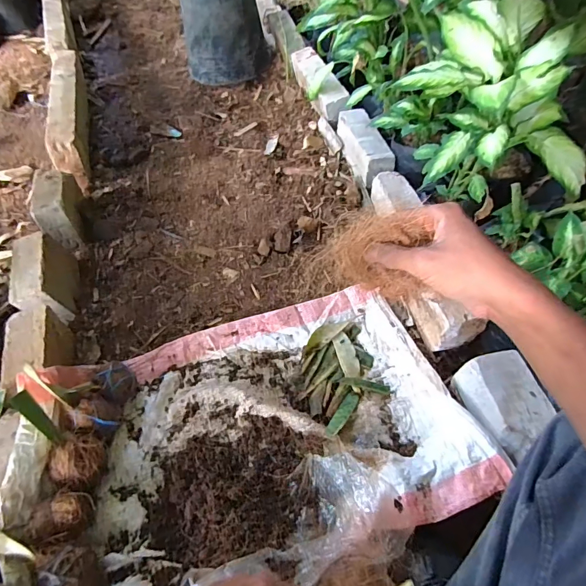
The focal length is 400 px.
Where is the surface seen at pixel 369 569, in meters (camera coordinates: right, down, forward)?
(0.111, 0.404, 0.575)

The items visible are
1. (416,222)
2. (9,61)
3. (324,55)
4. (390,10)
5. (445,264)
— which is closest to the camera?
(445,264)

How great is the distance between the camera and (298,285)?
989 mm

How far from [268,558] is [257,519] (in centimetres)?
6.1

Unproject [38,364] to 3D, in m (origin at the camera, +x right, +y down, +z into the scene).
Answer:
(-0.466, 0.132, 0.727)

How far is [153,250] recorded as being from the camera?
1.072 meters

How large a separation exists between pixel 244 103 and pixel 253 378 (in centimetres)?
113.3

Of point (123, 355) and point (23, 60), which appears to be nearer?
point (123, 355)

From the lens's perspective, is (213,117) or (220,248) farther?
(213,117)

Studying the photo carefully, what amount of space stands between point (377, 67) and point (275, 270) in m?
0.618

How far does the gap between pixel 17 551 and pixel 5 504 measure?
70mm

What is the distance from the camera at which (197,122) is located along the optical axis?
4.658 feet

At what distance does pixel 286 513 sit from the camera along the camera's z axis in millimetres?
658

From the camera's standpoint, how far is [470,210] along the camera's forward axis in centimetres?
94.4

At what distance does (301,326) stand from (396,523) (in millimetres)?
434

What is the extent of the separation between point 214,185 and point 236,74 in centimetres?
53.6

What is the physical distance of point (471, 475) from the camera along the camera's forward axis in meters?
0.650

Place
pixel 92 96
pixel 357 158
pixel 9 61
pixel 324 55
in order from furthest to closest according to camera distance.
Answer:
1. pixel 9 61
2. pixel 92 96
3. pixel 324 55
4. pixel 357 158

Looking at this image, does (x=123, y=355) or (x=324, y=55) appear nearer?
(x=123, y=355)

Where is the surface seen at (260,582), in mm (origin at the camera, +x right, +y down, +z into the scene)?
(-22, 200, 271)

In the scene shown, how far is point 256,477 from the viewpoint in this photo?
70.3 centimetres

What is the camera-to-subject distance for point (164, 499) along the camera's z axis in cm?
68.5

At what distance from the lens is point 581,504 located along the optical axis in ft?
1.040
